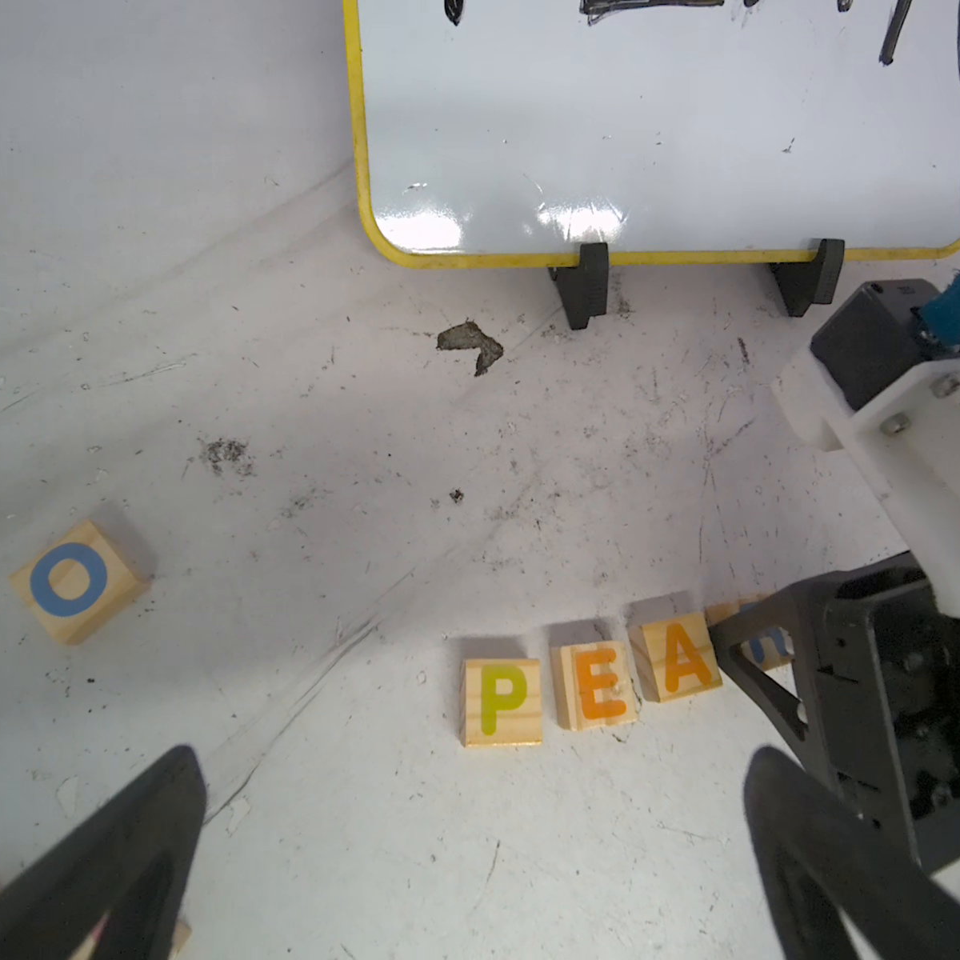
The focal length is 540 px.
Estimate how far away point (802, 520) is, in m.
0.275
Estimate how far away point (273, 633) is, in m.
0.211
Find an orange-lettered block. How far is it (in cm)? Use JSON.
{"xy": [592, 668], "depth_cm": 21.8}
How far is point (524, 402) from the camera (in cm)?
26.3
